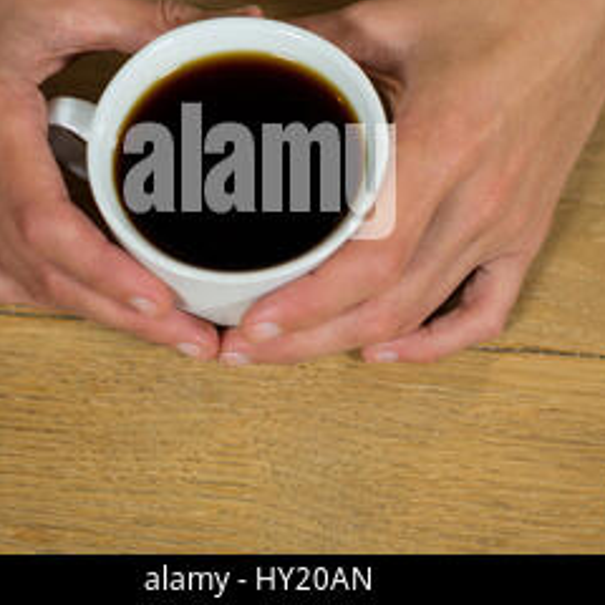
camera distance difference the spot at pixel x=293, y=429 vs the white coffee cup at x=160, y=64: 5.6 cm
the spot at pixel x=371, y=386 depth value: 41.7 cm
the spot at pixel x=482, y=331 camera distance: 41.1 cm
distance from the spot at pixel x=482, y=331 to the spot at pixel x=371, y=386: 4.2 cm
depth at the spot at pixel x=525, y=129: 38.9 cm
